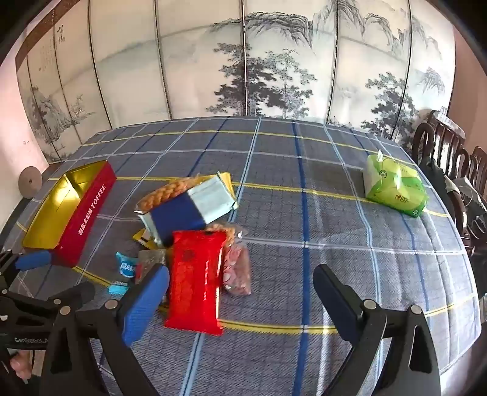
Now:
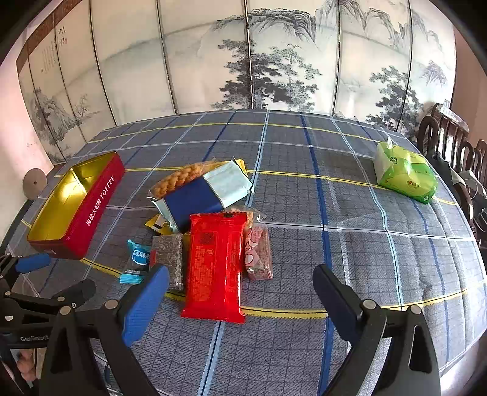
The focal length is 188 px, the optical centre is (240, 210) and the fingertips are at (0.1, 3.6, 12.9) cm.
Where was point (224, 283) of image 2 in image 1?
[203, 298]
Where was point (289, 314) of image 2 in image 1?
[265, 329]
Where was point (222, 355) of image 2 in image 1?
[201, 363]
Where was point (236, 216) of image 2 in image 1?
[216, 234]
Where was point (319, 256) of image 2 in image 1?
[297, 273]
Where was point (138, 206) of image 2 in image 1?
[127, 216]
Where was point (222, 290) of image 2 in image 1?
[201, 305]
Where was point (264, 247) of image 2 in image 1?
[242, 266]
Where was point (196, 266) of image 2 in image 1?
[178, 281]
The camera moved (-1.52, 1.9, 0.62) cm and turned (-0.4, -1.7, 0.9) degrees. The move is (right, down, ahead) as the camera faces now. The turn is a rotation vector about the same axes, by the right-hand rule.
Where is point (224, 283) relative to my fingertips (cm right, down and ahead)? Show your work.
In image 1: (203, 298)
Lens distortion: too large to triangulate
Estimated depth ≈ 16.4 cm
Right of the camera ≈ -1.4 cm
Down from the camera ≈ 6.8 cm
From the fingertips = (right, down, depth) − fingertips = (-1.4, 6.8, 16.4) − (0.1, 3.6, 12.9) = (-1.5, 3.2, 3.5) cm
Between the fingers? no
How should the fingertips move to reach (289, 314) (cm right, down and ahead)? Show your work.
In image 1: (265, 329)
Lens distortion: too large to triangulate
Estimated depth ≈ 15.5 cm
Right of the camera ≈ 4.7 cm
Down from the camera ≈ 9.9 cm
From the fingertips = (right, down, depth) − fingertips = (4.7, 9.9, 15.5) − (0.1, 3.6, 12.9) = (4.6, 6.3, 2.6) cm
Between the fingers? no
